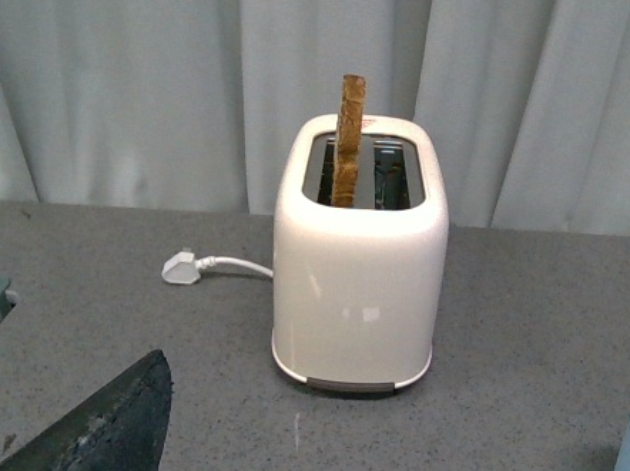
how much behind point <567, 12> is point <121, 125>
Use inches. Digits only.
5.7
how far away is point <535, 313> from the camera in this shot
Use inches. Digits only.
22.2
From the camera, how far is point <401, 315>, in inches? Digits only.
16.5
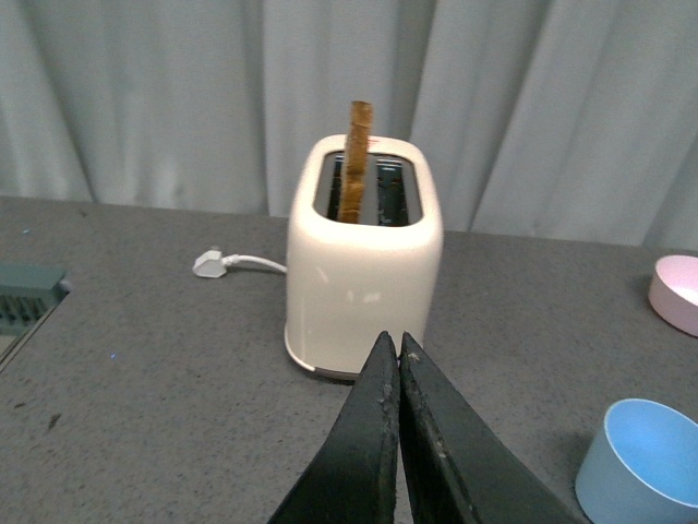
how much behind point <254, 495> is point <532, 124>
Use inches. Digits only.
8.6
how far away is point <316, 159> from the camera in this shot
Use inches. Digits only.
17.0
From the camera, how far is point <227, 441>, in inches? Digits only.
14.3
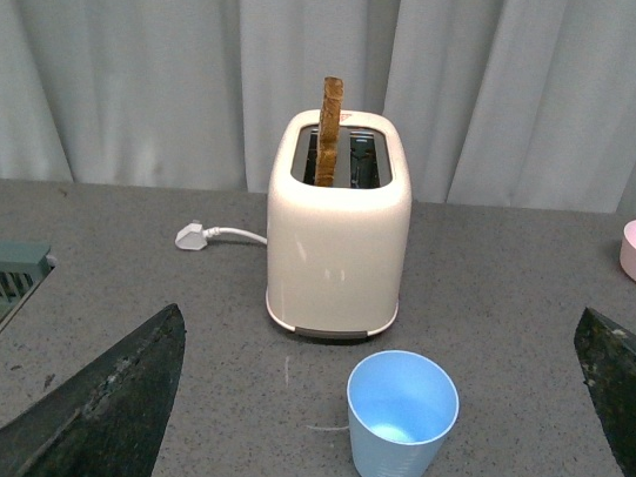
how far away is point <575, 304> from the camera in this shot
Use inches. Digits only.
21.0
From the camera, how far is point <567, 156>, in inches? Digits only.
26.0
